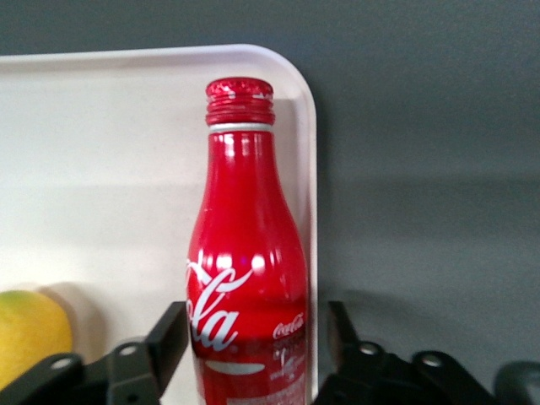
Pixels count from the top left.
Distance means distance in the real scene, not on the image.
point-to-point distance pixel x=321, y=308–pixel x=189, y=302: 74 mm.
distance camera to the bottle: 124 mm.
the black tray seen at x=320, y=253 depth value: No black tray visible.
